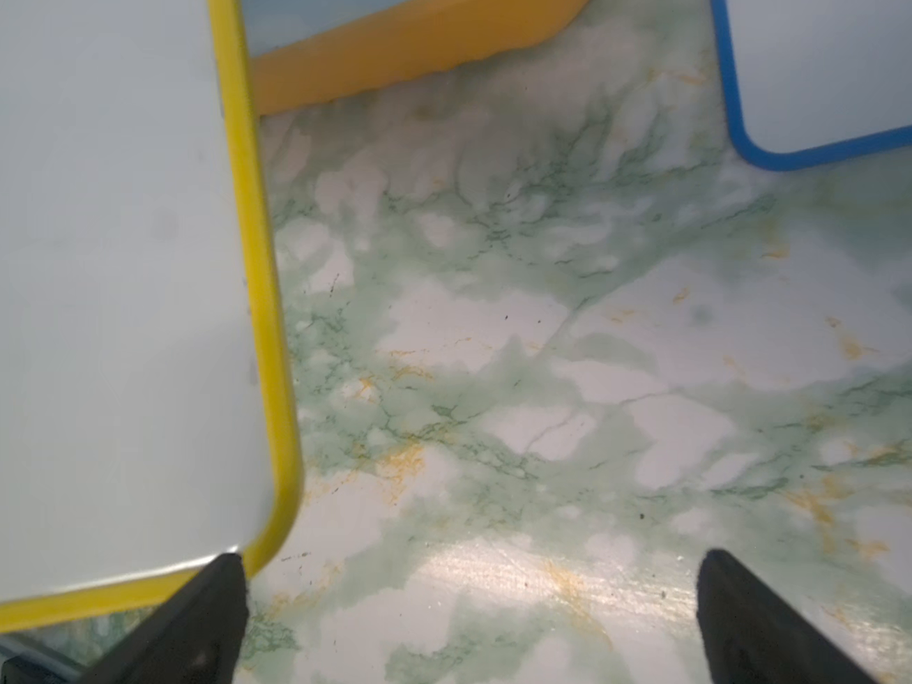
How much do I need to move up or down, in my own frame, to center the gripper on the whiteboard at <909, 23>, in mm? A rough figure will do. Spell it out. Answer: one hundred one millimetres up
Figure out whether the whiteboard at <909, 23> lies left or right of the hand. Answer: right
